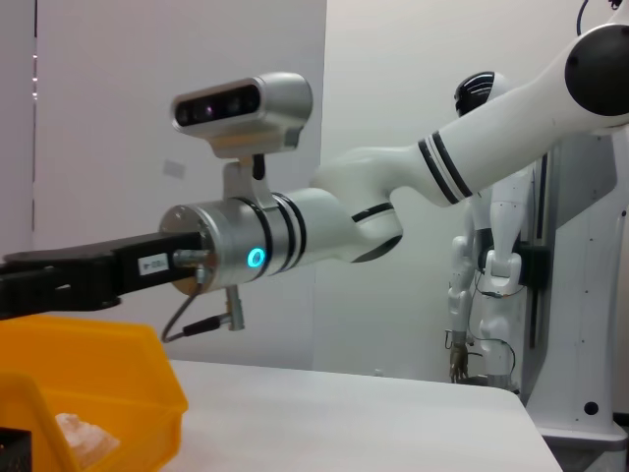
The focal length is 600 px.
<question>Can you see whether the surface at (x=189, y=392) or the paper ball at (x=86, y=437) is farther from the camera?</question>
<answer>the surface at (x=189, y=392)</answer>
<question>I want to know how far the surface at (x=375, y=29) is from the camera. Report lengths in centimetres.</question>
<answer>approximately 245.9 cm</answer>
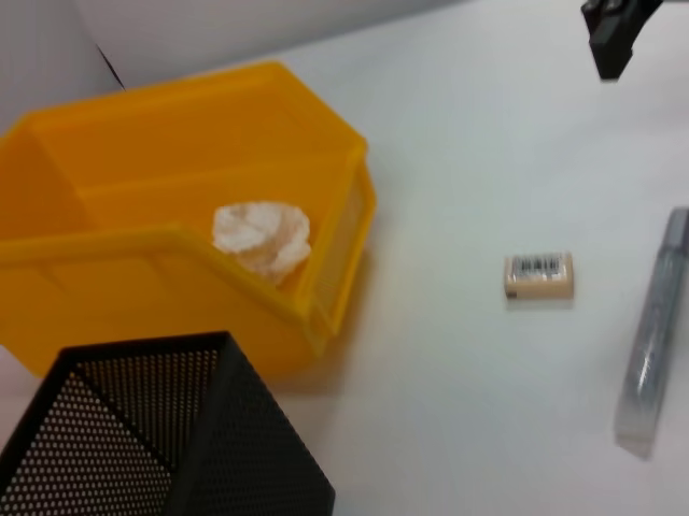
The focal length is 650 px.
<question>Can you see whether the surface at (x=464, y=60) or the small beige eraser at (x=538, y=275) is farther from the camera?</question>
<answer>the surface at (x=464, y=60)</answer>
<question>I want to know how far the yellow plastic bin at (x=130, y=270) is from the camera. Report lengths in centimetres.</question>
<answer>approximately 29.1 cm</answer>
